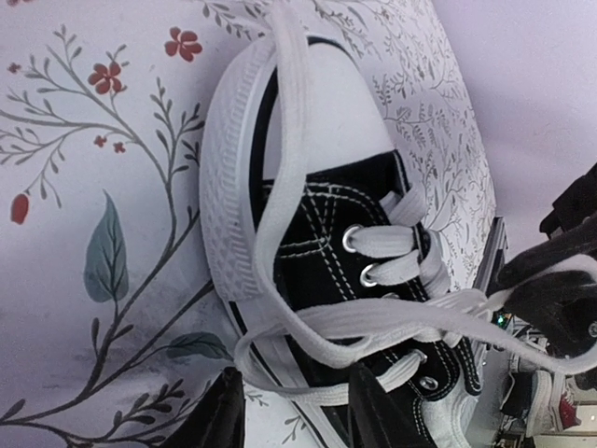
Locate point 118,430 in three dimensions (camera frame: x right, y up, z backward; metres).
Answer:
(-0.055, -0.066, -0.074)

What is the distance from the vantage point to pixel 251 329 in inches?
3.87

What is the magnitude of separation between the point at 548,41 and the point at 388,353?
60.9 cm

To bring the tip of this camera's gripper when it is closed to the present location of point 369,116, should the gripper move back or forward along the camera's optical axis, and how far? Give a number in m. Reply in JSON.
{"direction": "forward", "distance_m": 0.018}

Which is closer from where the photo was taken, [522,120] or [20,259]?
[20,259]

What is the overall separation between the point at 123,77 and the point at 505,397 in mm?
861

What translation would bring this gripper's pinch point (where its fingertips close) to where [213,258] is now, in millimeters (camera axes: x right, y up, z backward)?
(-26, 40, -3)

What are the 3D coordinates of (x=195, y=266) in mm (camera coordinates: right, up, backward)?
(-34, -16, -103)

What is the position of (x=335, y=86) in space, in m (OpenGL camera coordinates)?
(0.013, 0.045, -0.100)

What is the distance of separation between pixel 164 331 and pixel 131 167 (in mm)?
53

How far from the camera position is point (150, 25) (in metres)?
0.097

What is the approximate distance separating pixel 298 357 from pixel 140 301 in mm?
53

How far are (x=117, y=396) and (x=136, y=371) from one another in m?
0.011

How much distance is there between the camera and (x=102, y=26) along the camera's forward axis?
8.3cm

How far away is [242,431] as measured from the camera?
0.091m

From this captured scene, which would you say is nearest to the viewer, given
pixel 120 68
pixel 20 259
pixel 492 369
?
pixel 20 259

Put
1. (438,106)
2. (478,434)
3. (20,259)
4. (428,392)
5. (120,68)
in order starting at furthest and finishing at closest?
(478,434)
(438,106)
(428,392)
(120,68)
(20,259)

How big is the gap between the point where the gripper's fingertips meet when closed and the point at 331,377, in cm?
1.3

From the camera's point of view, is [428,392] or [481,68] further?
[481,68]

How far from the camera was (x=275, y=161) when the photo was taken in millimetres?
91

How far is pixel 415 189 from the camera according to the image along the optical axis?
0.373 ft

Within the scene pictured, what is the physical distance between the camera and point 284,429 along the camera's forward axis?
11.9cm

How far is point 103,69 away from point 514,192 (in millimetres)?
684

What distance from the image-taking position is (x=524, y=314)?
8.0 cm

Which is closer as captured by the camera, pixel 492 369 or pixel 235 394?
pixel 235 394

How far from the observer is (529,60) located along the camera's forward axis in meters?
0.414

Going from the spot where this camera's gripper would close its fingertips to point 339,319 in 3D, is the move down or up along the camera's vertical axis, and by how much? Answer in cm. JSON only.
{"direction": "up", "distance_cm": 2.4}
